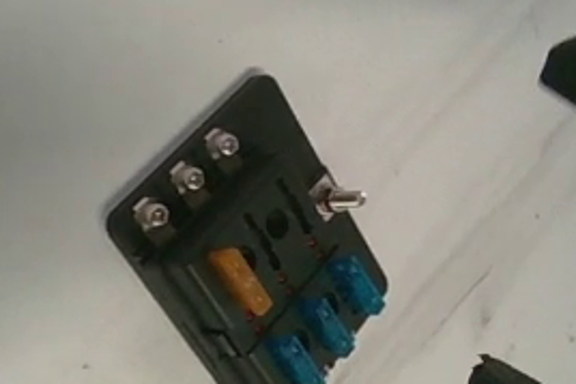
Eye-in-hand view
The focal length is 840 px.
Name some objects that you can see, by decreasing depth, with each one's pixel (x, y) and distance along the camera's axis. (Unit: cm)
1. blue blade fuse: [357, 288]; 23.8 cm
2. blue blade fuse: [323, 322]; 23.0 cm
3. orange fuse: [231, 267]; 21.1 cm

